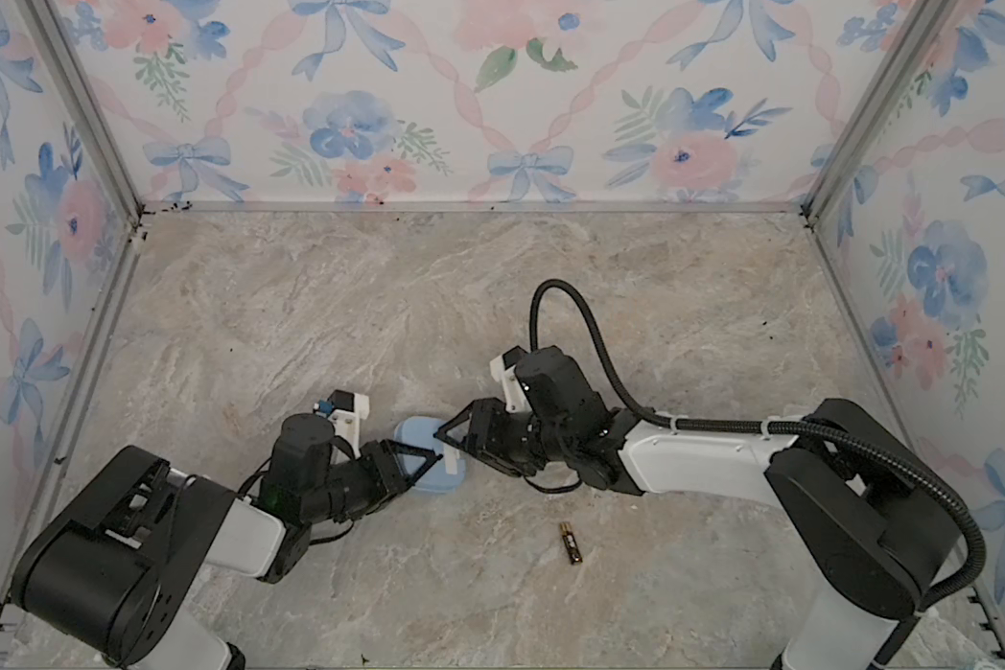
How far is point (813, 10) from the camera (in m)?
0.999
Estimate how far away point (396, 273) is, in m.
1.146
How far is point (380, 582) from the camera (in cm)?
85.0
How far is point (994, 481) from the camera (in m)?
0.877
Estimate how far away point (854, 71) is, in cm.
106.3
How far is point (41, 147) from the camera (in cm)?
101.7
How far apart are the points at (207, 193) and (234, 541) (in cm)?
78.8
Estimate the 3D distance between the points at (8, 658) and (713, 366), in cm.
96.2
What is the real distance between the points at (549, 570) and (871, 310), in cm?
68.0
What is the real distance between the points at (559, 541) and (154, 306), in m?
0.690
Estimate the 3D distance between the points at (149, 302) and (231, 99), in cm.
34.1
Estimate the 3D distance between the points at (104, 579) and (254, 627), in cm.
41.0
